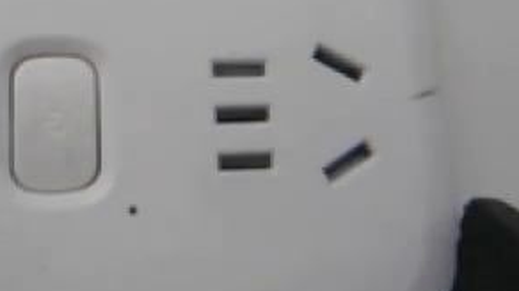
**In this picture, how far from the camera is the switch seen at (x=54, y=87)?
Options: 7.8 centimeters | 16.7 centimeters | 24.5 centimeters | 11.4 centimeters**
11.4 centimeters

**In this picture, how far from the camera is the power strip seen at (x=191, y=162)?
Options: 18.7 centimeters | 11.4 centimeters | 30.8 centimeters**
11.4 centimeters

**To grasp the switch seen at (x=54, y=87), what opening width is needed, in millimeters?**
11 millimeters

